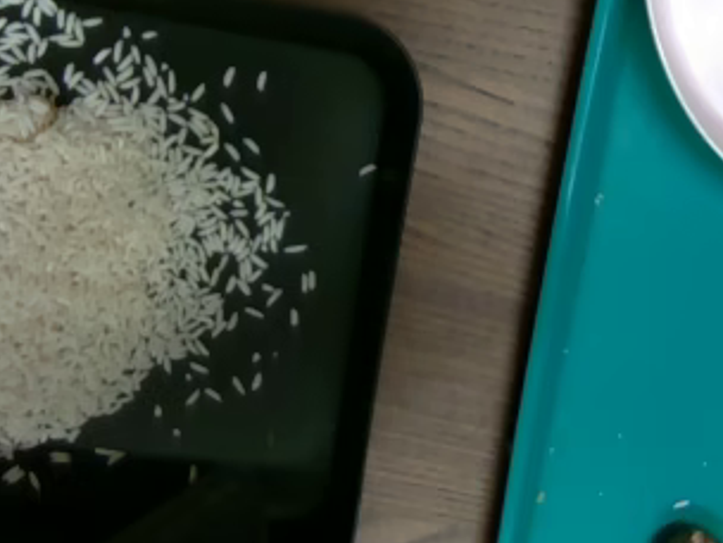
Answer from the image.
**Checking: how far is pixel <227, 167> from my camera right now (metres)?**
0.264 m

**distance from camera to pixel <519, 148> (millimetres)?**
263 mm

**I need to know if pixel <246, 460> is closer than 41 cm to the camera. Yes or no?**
yes

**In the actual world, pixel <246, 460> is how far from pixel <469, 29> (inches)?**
6.6 in

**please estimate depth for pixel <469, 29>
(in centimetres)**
25.5 cm

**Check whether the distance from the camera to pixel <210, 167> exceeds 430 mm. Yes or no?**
no

